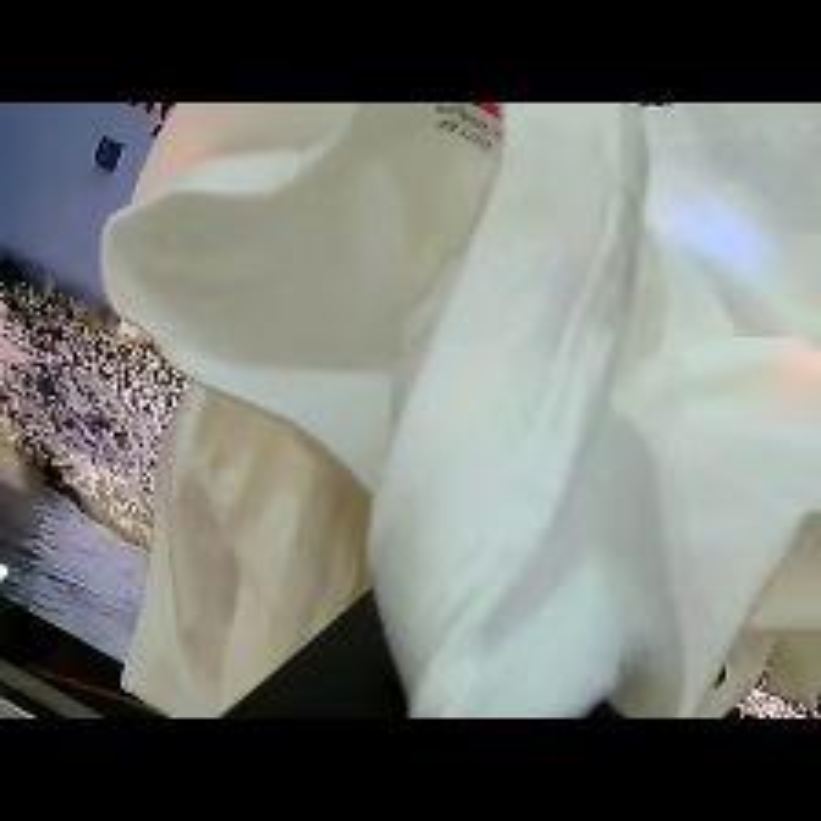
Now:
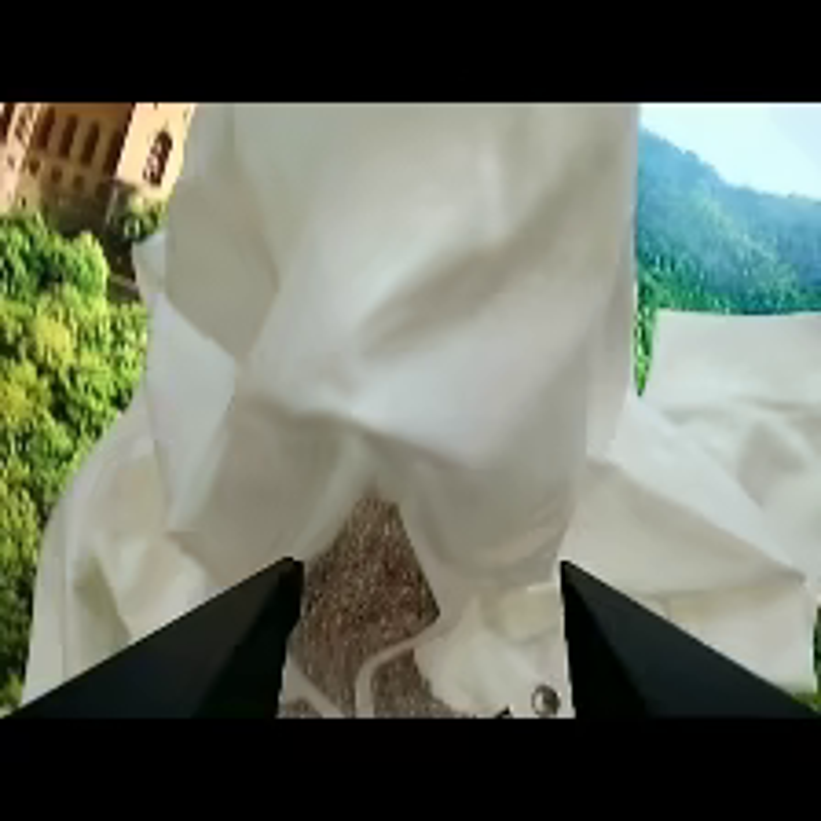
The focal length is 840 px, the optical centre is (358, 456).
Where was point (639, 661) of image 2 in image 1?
on the gripper
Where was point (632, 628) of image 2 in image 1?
on the gripper
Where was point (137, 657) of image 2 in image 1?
on the gripper
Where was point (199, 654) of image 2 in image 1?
on the gripper
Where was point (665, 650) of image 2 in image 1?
on the gripper
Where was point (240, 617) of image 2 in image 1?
on the gripper
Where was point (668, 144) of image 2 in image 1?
out of view
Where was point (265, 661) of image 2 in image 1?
on the gripper
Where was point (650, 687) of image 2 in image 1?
on the gripper
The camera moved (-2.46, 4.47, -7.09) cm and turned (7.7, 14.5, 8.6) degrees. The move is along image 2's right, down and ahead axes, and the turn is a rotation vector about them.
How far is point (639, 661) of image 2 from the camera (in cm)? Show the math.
Match in image 1: it moves with the camera, so can't triangulate
Depth by eye ≈ 12.2 cm
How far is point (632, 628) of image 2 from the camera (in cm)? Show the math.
Match in image 1: it moves with the camera, so can't triangulate
Depth by eye ≈ 13.1 cm
